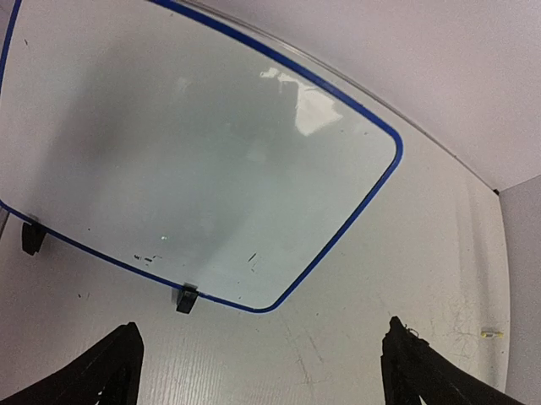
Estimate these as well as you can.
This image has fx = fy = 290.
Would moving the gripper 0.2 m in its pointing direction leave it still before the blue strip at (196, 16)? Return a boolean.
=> false
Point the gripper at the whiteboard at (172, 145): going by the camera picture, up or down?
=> up
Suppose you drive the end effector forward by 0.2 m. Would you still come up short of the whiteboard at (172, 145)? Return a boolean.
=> false
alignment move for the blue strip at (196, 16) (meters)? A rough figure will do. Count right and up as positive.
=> -0.04, 0.12
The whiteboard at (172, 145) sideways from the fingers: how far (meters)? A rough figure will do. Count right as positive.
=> -0.06
